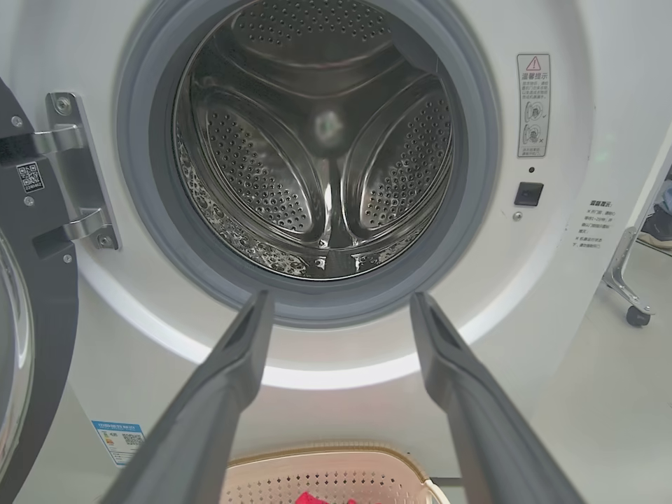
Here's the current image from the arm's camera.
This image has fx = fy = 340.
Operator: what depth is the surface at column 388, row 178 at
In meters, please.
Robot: Its depth is about 0.686 meters.
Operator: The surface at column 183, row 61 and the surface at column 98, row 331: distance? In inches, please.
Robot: It's about 11.9 inches.
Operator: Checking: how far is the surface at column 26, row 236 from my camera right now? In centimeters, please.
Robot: The camera is 26.2 centimeters from the surface at column 26, row 236.
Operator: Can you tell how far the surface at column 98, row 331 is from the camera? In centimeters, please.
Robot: Looks like 38.9 centimeters.
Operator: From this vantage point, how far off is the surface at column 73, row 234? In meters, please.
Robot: 0.306 meters, roughly.
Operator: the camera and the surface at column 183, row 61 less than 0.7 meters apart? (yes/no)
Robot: Yes
